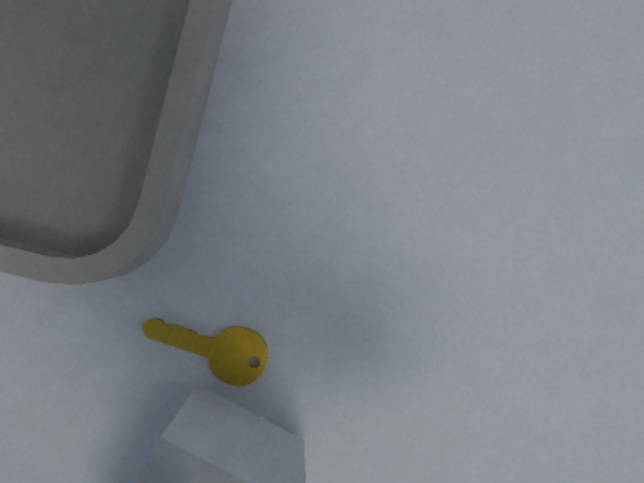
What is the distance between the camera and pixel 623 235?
0.23 metres

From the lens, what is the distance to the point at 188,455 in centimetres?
16.1

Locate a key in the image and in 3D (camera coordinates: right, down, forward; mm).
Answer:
[218,348], at (-35, 36, 220)

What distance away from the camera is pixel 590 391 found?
0.23 m

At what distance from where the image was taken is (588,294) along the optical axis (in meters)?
0.23

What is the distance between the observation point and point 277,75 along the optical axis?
225 mm

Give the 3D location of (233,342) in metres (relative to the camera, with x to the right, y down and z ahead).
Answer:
(-0.030, 0.034, 0.220)

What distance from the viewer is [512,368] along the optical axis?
227 millimetres

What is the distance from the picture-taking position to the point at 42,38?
21.9 centimetres

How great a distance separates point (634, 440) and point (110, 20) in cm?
23.2

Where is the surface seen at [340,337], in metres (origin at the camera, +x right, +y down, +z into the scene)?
(0.006, 0.033, 0.225)

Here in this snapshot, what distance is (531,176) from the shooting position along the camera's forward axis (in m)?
0.23
